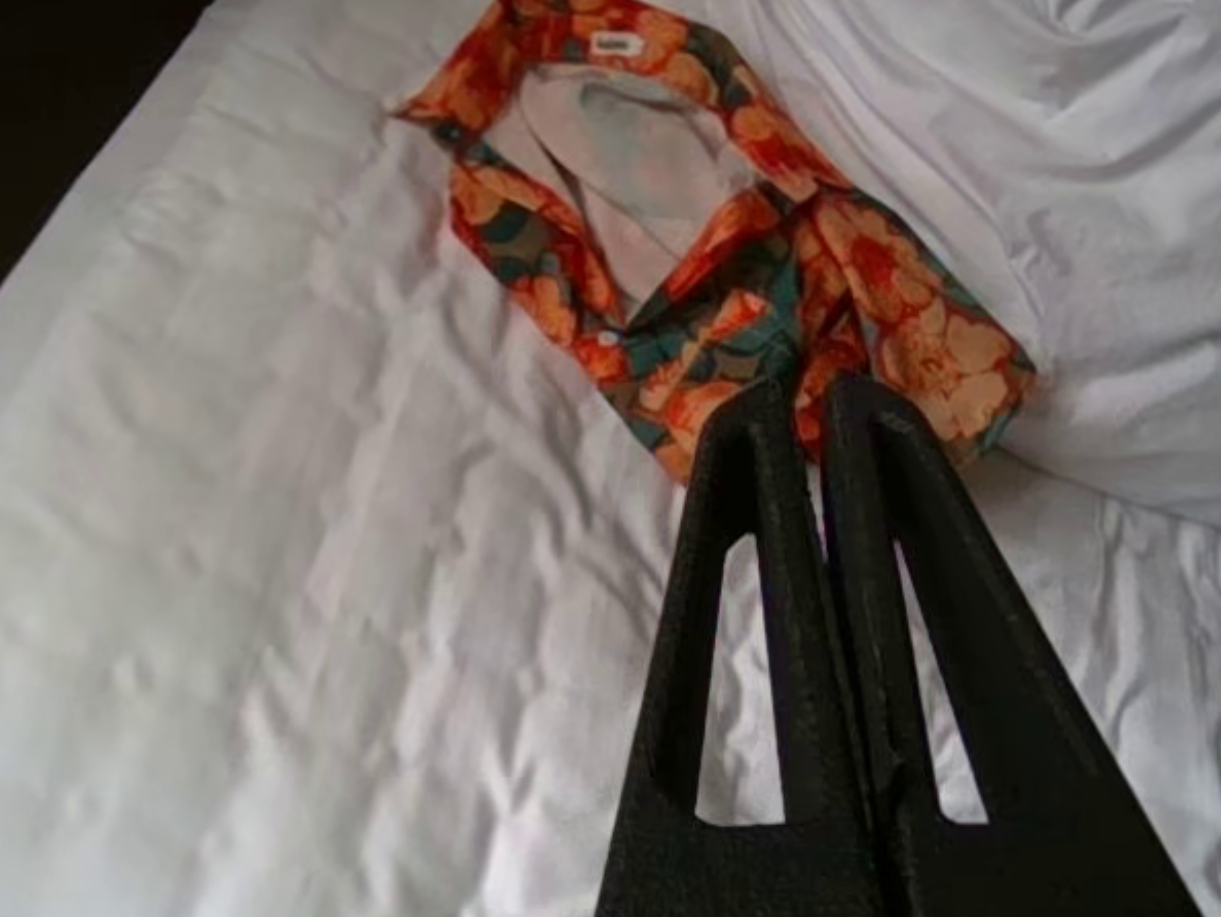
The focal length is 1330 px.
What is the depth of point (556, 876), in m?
0.662
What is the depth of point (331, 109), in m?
0.913
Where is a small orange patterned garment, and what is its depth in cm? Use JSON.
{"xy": [656, 214], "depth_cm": 85.9}
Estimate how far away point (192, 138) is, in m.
0.862
